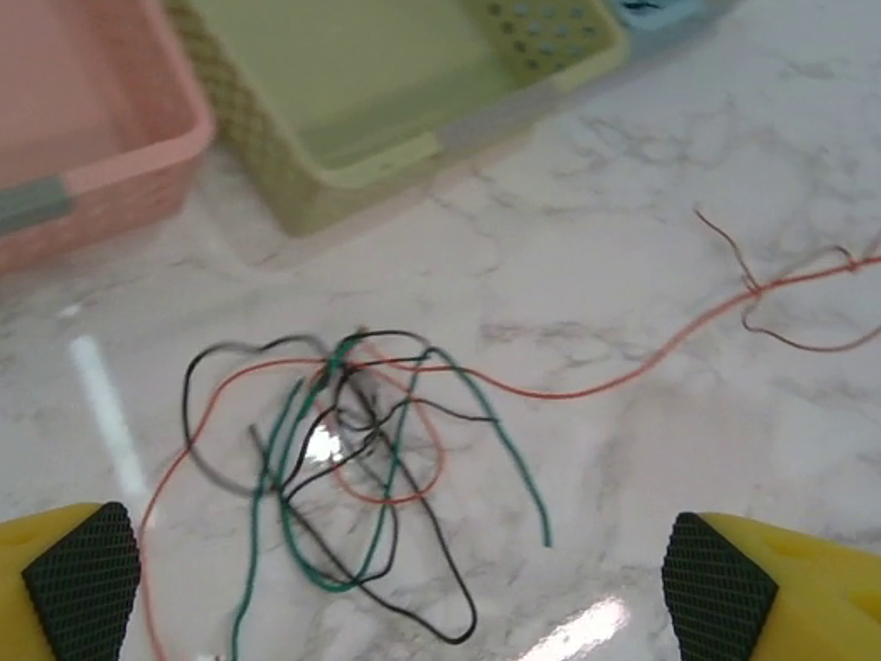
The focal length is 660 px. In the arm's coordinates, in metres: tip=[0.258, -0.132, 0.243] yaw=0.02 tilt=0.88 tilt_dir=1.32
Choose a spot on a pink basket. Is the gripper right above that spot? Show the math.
Pink basket: pixel (36, 123)
Spot straight below the gripper: (245, 554)
Offset right in the image ≈ -0.122 m
Offset up in the image ≈ 0.201 m
Image right, in the arm's axes = (cos(yaw), sin(yaw)) = (cos(0.02), sin(0.02)) = (1.000, 0.020)
Image up, in the arm's axes = (-sin(yaw), cos(yaw)) = (-0.020, 1.000)
Move = offset right · image right + offset up · image up = -0.122 · (1.000, 0.020) + 0.201 · (-0.020, 1.000) = (-0.126, 0.199) m
New position = tip + move = (0.258, -0.132) + (-0.126, 0.199) = (0.132, 0.067) m
Length of the move = √((-0.126)² + 0.199²) = 0.236 m
Lined up (within 0.02 m)? 0.236 ≥ 0.02, so no
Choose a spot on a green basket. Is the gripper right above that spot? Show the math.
Green basket: pixel (361, 63)
Spot straight below the gripper: (245, 554)
Offset right in the image ≈ 0.043 m
Offset up in the image ≈ 0.284 m
Image right, in the arm's axes = (cos(yaw), sin(yaw)) = (cos(0.02), sin(0.02)) = (1.000, 0.020)
Image up, in the arm's axes = (-sin(yaw), cos(yaw)) = (-0.020, 1.000)
Move = offset right · image right + offset up · image up = 0.043 · (1.000, 0.020) + 0.284 · (-0.020, 1.000) = (0.037, 0.285) m
New position = tip + move = (0.258, -0.132) + (0.037, 0.285) = (0.295, 0.153) m
Length of the move = √(0.037² + 0.285²) = 0.287 m
Lined up (within 0.02 m)? 0.287 ≥ 0.02, so no
